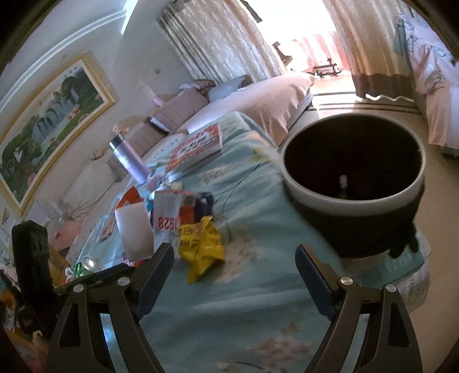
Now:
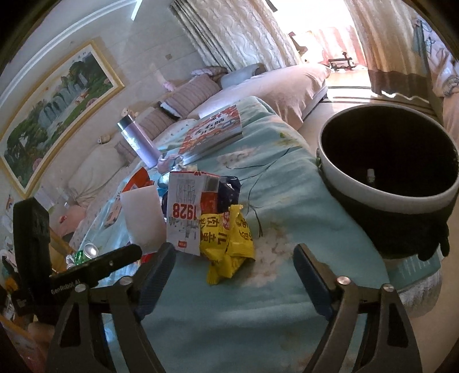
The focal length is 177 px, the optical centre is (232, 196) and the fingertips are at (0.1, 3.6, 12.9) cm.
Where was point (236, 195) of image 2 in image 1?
[209, 208]
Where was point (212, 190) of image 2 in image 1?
[189, 205]
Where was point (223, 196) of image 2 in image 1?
[199, 210]
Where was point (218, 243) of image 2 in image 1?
[191, 247]
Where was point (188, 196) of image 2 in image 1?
[170, 211]
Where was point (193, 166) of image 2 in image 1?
[178, 183]
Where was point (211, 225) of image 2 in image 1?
[187, 234]
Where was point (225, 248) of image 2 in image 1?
[196, 251]
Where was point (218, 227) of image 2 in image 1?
[192, 234]
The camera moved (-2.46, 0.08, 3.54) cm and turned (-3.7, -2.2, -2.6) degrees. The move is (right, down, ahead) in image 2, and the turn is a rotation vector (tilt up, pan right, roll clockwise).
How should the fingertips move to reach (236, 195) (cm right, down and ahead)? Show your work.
In image 1: (209, 208)
Lens distortion: small
Without the rotation = (209, 208) rotated by (3.7, 2.2, 2.6) degrees = (216, 196)
Disparity in x = 216 - 236 = -20 px
Pixels from centre = 216 - 232 = -16 px
Depth = (focal length · move right - pixels from centre · move ahead) / disparity = (177 · (-2.46) - (-16) · 3.54) / (-20) = (-435.42 - (-56.64)) / (-20) = -378.78 / (-20) = 18.9 cm
Right of the camera = (x - centre x) · depth / focal length = (236 - 232) · 18.9 / 177 = 0.4 cm
Down from the camera = (y - centre y) · depth / focal length = (195 - 196) · 18.9 / 177 = -0.1 cm
Offset = (right, down, depth) - fingertips = (0.4, -0.1, 18.9) - (0.1, 3.6, 12.9) = (0.3, -3.7, 6.0) cm
Would the fingertips close on that exact spot? no
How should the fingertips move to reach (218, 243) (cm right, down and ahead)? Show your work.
In image 1: (191, 247)
Lens distortion: too large to triangulate
Estimated depth ≈ 13.8 cm
Right of the camera = (x - centre x) · depth / focal length = (218 - 232) · 13.8 / 177 = -1.1 cm
Down from the camera = (y - centre y) · depth / focal length = (243 - 196) · 13.8 / 177 = 3.7 cm
Offset = (right, down, depth) - fingertips = (-1.1, 3.7, 13.8) - (0.1, 3.6, 12.9) = (-1.2, 0.1, 0.9) cm
Would the fingertips close on that exact spot? maybe
